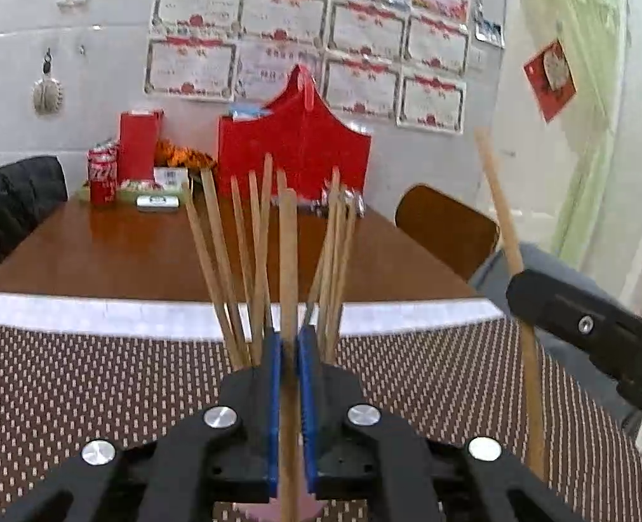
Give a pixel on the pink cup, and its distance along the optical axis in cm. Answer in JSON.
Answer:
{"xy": [264, 512], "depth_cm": 24.2}

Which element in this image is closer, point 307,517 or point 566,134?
point 307,517

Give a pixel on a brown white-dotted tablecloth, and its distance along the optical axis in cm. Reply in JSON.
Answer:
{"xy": [26, 401], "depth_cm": 27.7}

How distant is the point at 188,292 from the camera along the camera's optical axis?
20.76 inches

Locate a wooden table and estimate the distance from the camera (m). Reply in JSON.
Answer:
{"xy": [127, 253], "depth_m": 0.604}

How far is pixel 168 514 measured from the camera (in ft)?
0.172

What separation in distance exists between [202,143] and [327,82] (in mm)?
438

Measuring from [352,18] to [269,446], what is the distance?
51.04 inches

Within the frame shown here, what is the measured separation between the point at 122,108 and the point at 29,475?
42.23 inches

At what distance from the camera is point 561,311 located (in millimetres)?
114

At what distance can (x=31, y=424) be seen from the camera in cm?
25.7

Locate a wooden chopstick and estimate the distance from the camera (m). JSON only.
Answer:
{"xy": [287, 261], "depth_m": 0.153}

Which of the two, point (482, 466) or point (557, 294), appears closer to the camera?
point (482, 466)

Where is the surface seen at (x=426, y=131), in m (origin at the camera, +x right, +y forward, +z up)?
(0.385, 1.318, 0.457)

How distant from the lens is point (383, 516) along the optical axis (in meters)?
0.059

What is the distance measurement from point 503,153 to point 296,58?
1017mm

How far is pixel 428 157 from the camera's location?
4.473 feet

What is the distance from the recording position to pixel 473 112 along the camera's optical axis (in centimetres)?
134.7

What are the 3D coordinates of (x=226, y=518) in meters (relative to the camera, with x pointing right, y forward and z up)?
(-0.065, 0.241, -0.194)

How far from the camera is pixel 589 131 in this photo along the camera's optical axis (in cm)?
174.0

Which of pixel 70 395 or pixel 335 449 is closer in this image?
pixel 335 449
